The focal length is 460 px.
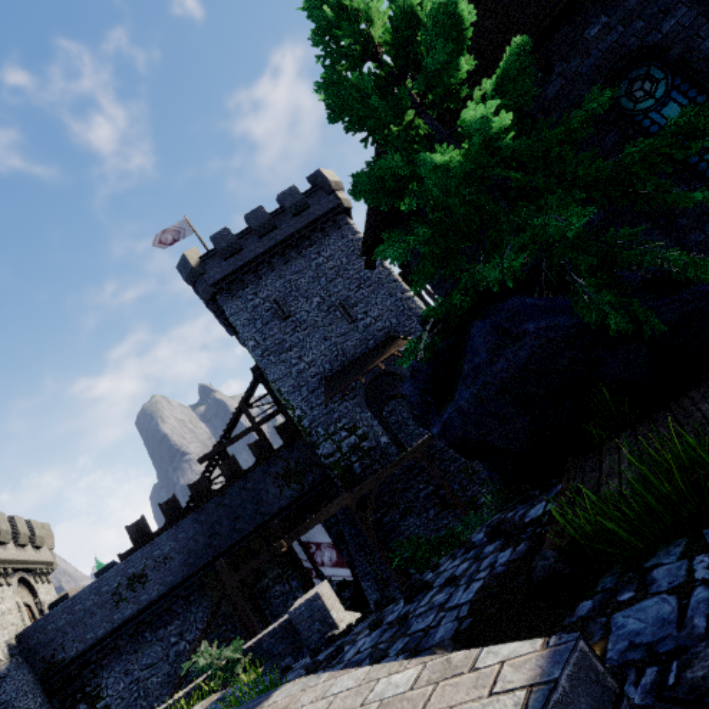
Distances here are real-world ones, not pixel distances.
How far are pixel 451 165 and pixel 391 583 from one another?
20377 mm

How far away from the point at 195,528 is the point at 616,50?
26315 millimetres

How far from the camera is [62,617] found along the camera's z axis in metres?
23.5

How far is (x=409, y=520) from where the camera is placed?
23.5m

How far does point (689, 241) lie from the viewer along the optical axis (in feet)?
27.5

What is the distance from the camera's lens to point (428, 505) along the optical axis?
77.4ft

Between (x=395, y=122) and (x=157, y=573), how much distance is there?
25.5 m

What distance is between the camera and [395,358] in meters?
26.4

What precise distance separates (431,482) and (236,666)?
14670mm

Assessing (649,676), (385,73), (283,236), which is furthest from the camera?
(283,236)

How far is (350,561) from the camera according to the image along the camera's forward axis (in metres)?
25.9

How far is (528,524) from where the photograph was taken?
5557 mm

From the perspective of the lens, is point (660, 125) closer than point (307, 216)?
Yes

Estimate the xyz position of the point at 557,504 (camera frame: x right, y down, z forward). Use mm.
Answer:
(2129, 1564, 5229)

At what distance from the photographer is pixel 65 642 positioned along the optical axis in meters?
23.2

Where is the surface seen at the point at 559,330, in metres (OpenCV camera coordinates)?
(2.69, -0.35, 6.36)

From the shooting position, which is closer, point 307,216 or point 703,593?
point 703,593

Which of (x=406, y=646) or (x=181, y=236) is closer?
(x=406, y=646)

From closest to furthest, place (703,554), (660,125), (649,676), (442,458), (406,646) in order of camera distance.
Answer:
(649,676) < (703,554) < (406,646) < (660,125) < (442,458)

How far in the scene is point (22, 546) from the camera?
27.4 metres

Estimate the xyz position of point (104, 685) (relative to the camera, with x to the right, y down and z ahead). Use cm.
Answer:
(-1259, 1637, 2320)

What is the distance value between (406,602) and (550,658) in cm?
478

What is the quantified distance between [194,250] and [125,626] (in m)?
21.0
